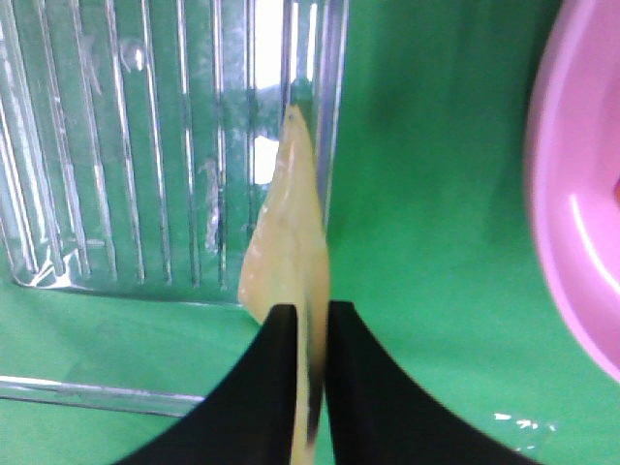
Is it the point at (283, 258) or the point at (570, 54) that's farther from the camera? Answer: The point at (283, 258) is farther.
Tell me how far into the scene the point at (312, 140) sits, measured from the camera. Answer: 160 mm, roughly.
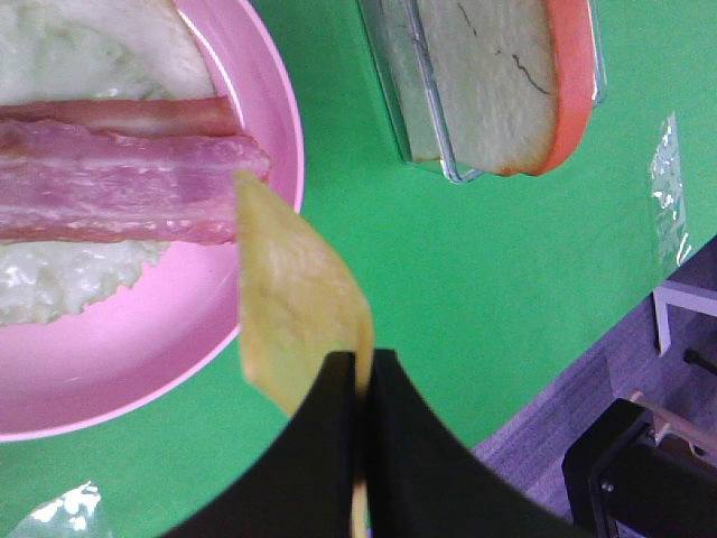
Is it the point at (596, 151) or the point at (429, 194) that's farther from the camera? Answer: The point at (596, 151) is farther.
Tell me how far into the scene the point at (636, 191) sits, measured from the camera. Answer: 479 mm, roughly.
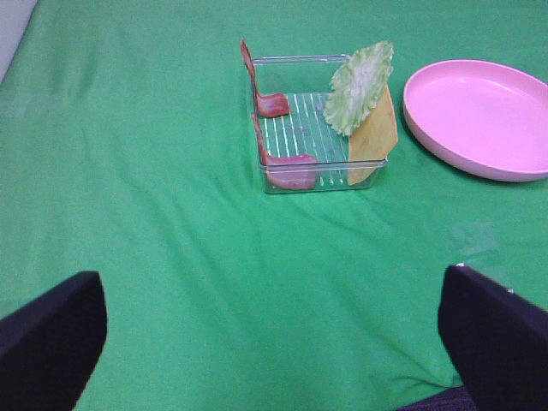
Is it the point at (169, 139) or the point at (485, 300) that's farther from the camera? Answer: The point at (169, 139) is farther.
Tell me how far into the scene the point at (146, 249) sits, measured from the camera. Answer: 409 mm, roughly.
